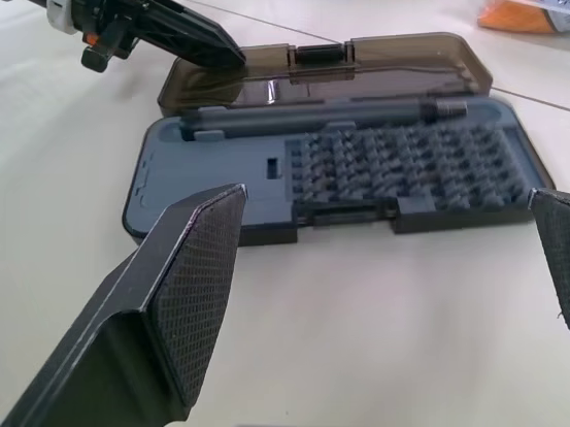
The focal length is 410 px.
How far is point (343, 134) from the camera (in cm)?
22.6
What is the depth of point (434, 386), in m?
0.148
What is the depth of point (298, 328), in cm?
16.4
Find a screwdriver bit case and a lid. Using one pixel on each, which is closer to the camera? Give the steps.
Screwdriver bit case: pixel (381, 128), depth ~ 22.9 cm
Lid: pixel (436, 65), depth ~ 28.8 cm
Depths: 22.9 < 28.8
Answer: screwdriver bit case
